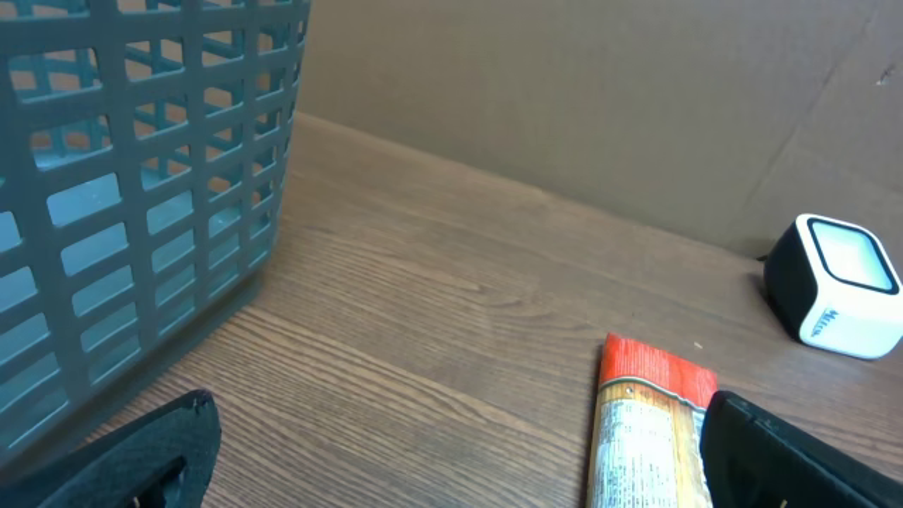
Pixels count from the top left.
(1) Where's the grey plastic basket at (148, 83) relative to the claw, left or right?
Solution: Left
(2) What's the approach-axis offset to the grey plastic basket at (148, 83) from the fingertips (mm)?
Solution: 110 mm
